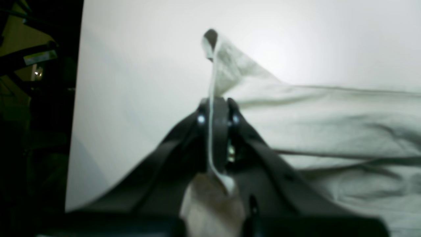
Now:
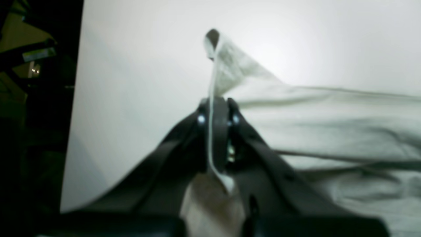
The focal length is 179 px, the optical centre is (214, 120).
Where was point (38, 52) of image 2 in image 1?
[39, 55]
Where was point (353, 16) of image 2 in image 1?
[350, 13]
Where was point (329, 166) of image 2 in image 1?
[327, 164]
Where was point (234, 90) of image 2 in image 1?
[232, 90]
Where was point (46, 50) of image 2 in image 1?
[48, 53]
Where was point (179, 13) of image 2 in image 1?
[177, 14]
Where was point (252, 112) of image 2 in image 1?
[251, 112]
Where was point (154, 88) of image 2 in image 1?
[153, 89]
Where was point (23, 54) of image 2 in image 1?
[25, 57]
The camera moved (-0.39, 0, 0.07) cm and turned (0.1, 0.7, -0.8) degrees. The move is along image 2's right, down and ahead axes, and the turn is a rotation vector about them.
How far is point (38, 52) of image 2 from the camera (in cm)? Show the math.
In image 1: (39, 55)
Lens distortion: small
Corrected for the turn = (39, 55) rotated by (-0.1, -0.7, 0.8) degrees = (36, 52)
Shift in x = 36 - 38 = -2 px, too small to triangulate
Depth by eye ≈ 38.7 cm
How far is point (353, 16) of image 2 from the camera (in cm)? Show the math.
In image 1: (350, 13)
Lens distortion: small
Corrected for the turn = (350, 13) rotated by (-0.1, -0.7, 0.8) degrees = (348, 16)
Shift in x = 348 - 353 = -5 px, too small to triangulate
Depth by eye ≈ 16.9 cm
